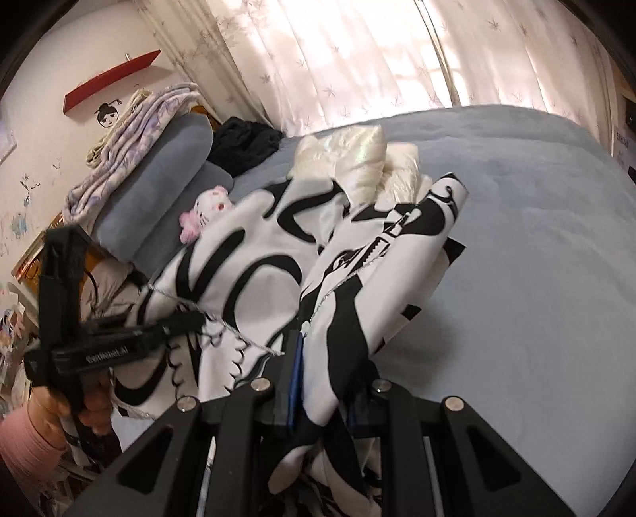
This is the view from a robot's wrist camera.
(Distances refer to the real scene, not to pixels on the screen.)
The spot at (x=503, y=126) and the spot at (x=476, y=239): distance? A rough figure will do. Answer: 59 centimetres
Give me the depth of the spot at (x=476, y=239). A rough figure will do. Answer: 33 centimetres
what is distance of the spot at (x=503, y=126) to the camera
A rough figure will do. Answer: 52 centimetres
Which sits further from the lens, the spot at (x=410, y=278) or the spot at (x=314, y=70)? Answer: The spot at (x=314, y=70)
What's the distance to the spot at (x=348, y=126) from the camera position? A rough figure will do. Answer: 101 centimetres
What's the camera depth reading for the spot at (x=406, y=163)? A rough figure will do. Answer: 39 centimetres
